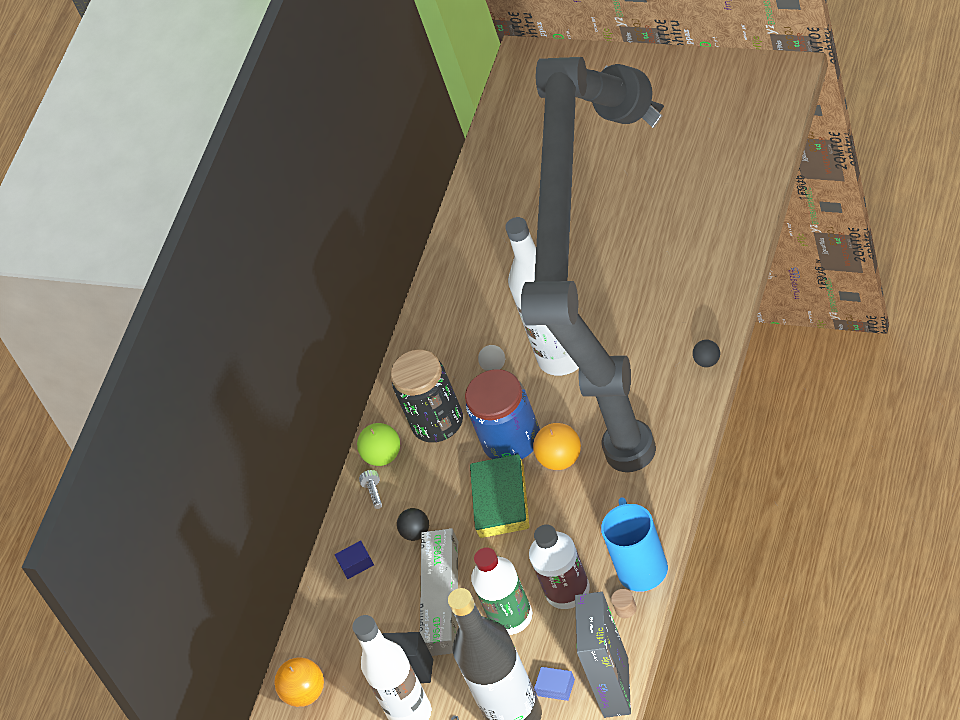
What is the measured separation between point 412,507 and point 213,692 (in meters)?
0.410

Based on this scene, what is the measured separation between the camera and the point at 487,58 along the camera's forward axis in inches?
186.32

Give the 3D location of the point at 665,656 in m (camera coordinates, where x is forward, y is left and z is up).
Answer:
(4.369, -0.307, -0.491)

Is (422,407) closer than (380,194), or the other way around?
(422,407)

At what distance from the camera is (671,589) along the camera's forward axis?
3.576m

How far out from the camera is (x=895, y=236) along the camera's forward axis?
15.664 feet

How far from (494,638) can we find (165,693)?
0.595 m

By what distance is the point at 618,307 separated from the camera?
12.752ft

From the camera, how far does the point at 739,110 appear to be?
13.318ft

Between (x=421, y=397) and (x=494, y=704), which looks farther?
(x=421, y=397)

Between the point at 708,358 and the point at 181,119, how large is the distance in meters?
1.153

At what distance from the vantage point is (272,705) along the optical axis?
3618 millimetres

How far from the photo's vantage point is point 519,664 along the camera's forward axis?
3.406 metres

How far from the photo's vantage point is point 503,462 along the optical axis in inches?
147.04

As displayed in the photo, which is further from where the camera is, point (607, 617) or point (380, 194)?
point (380, 194)

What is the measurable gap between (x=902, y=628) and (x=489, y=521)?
936 mm

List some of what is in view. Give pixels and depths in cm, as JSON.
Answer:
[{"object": "block", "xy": [354, 559], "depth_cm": 370.0}]

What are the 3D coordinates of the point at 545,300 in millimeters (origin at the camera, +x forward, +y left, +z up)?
(3281, -81, 74)
